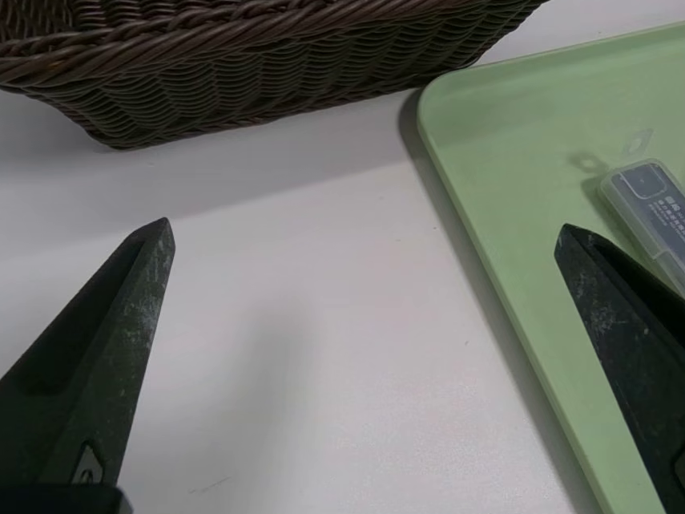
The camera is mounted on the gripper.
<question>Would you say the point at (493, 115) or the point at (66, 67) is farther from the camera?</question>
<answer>point at (493, 115)</answer>
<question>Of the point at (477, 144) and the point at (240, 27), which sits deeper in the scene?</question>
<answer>point at (477, 144)</answer>
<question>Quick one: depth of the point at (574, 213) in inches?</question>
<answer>11.1</answer>
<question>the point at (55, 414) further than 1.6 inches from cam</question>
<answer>Yep</answer>
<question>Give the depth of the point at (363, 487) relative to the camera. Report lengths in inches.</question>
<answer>8.5</answer>
